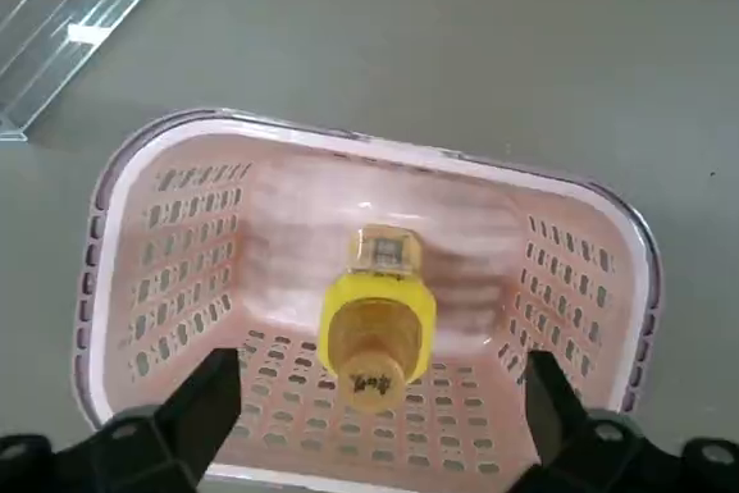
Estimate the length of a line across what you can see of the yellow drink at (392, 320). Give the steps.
Actual size ≈ 6.0 cm
Edge pixels: (321, 309), (434, 327)
Apparent size = √((434 - 321)² + (327 - 309)²) = 114 px
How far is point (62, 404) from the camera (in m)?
0.438
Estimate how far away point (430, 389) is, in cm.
38.4
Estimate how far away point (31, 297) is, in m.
0.426
